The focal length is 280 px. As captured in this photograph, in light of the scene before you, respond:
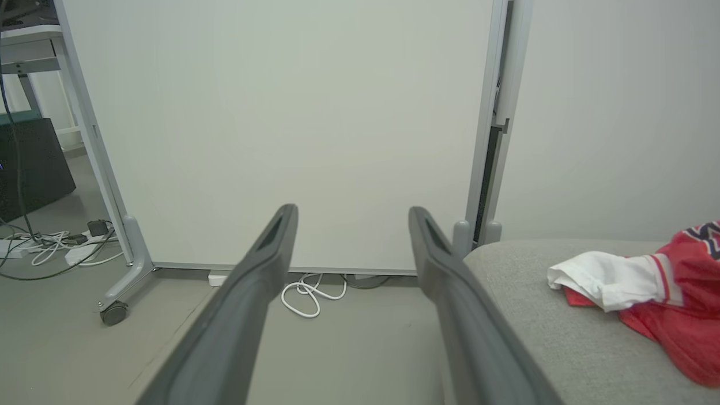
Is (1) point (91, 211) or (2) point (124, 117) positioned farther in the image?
(1) point (91, 211)

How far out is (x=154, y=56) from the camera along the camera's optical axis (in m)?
0.625

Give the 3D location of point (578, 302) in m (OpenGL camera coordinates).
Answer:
(0.237, -0.109, -0.303)

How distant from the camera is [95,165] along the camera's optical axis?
2.488ft

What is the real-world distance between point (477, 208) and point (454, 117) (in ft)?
0.810

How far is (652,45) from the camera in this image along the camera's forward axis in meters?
0.541

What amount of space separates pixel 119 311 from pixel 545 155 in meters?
1.174

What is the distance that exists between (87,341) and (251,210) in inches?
21.09

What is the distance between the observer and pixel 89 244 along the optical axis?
1.089 metres

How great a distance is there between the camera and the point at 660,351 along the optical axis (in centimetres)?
24.0

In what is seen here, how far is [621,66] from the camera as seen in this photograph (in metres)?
0.564

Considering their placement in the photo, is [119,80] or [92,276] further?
[92,276]

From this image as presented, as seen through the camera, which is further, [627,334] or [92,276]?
[92,276]

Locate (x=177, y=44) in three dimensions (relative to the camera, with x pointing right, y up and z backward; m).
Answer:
(-0.411, 0.357, -0.611)

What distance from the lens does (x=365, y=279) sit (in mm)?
892

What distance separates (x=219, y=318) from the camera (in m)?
0.064

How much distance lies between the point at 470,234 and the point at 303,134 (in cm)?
50.7

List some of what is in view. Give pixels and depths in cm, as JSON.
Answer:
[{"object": "power strip", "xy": [78, 254], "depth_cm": 102.2}]
